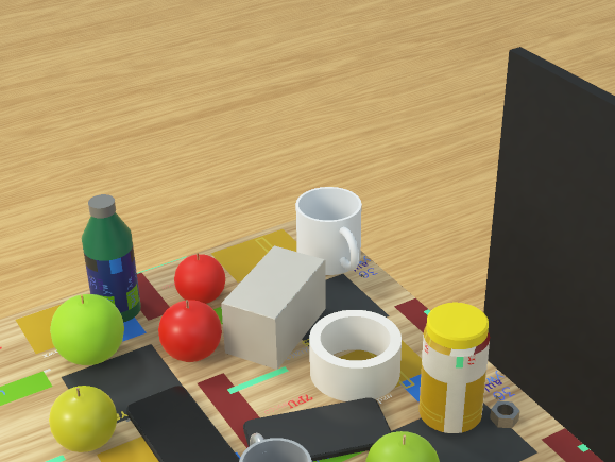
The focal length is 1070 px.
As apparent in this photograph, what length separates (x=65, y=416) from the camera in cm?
105.4

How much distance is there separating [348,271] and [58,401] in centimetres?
42.8

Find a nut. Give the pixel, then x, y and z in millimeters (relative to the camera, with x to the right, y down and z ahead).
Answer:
[501, 410], at (203, 188, 1125)

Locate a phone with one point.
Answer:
(326, 428)

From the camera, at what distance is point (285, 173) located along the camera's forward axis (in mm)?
2777

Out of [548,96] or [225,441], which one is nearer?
[225,441]

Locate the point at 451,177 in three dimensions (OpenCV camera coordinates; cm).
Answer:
(36.7, -13.5, 274.4)

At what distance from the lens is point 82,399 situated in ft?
3.486

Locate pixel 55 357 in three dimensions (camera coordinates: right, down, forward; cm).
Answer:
(-28.7, 14.4, 121.5)

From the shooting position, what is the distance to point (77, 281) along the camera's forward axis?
2393mm

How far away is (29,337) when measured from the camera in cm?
124.6

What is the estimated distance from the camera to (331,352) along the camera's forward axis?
1.209 meters

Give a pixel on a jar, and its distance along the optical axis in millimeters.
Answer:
(454, 368), 1049 millimeters

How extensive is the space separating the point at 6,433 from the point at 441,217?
1.629 meters

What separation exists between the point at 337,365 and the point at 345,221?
23.6 centimetres

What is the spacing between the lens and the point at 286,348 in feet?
3.934

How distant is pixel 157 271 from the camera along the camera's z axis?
135.3cm

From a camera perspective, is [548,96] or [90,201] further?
[548,96]

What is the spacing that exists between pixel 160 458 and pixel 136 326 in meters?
0.230
